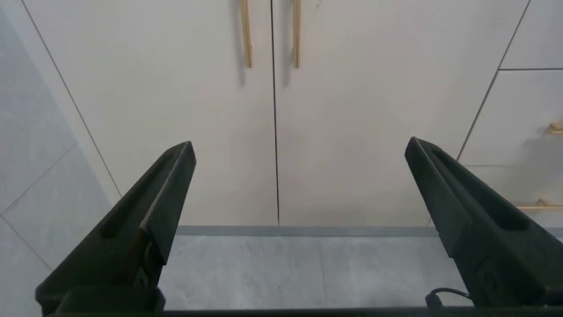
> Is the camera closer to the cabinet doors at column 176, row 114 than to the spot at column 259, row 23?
No.
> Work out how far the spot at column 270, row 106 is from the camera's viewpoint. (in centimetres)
~57.1 cm.
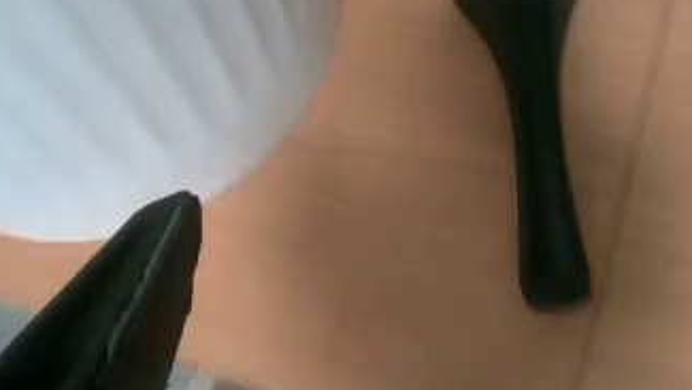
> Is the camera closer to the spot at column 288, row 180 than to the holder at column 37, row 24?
No.
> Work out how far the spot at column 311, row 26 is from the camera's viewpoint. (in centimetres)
~26.2 cm.
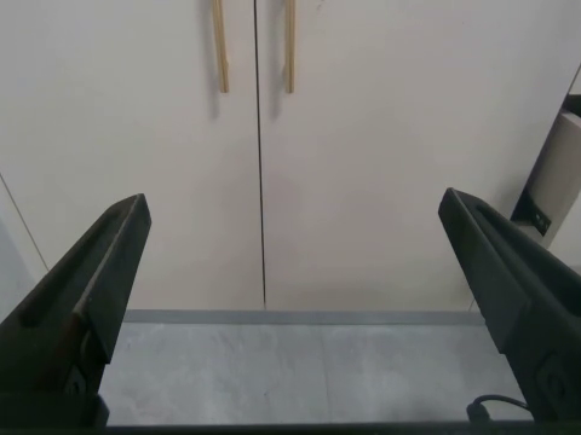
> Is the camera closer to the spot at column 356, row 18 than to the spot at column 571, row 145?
Yes.
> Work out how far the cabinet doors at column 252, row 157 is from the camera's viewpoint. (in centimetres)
~58.1 cm.
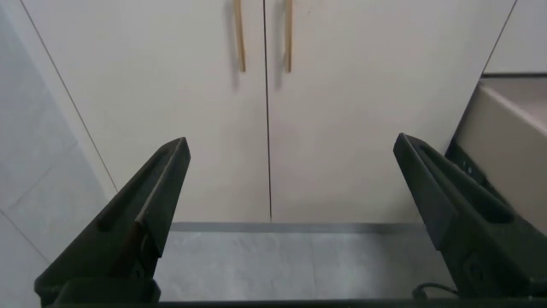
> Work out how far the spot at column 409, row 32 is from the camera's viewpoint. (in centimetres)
~47.7 cm.
